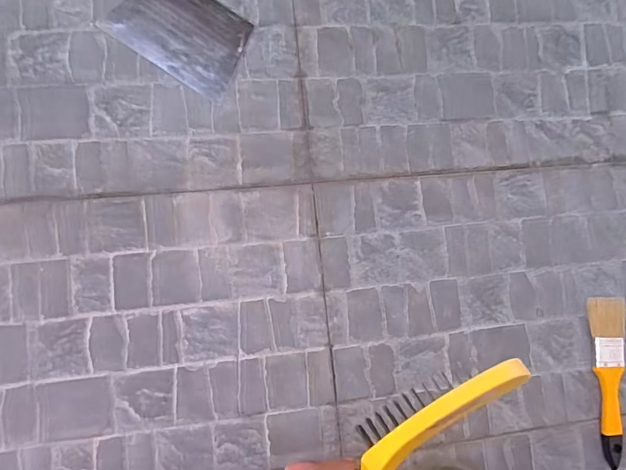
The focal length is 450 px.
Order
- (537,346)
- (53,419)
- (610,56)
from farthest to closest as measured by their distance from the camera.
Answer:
(610,56) → (537,346) → (53,419)

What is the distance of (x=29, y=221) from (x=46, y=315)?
9.6cm

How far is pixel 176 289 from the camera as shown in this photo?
474 mm

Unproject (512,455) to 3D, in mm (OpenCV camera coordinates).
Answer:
(224, 247, 465)

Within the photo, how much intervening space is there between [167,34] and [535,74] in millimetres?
426

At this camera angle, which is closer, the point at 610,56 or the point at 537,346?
the point at 537,346

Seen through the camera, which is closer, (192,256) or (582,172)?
(192,256)

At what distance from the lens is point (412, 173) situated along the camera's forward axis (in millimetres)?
512

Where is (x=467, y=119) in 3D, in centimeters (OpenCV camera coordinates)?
(18.3, -13.4, 52.9)

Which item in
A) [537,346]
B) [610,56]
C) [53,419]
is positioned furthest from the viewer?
[610,56]

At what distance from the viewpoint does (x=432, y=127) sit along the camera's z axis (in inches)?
20.62

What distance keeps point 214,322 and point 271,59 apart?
294mm

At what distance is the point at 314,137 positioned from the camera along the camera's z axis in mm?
510

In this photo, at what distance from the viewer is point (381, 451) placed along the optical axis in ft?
1.076

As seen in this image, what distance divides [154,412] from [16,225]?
233 millimetres

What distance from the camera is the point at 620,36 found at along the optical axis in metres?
0.566

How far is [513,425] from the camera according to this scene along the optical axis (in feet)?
1.542

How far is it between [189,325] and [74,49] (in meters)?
0.312

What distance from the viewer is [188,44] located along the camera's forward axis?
20.33 inches

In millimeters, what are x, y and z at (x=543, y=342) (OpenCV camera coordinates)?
(266, 125, 490)

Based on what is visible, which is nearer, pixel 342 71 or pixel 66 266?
pixel 66 266

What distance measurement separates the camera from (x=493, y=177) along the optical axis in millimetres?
519

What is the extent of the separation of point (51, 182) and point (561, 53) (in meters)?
0.599
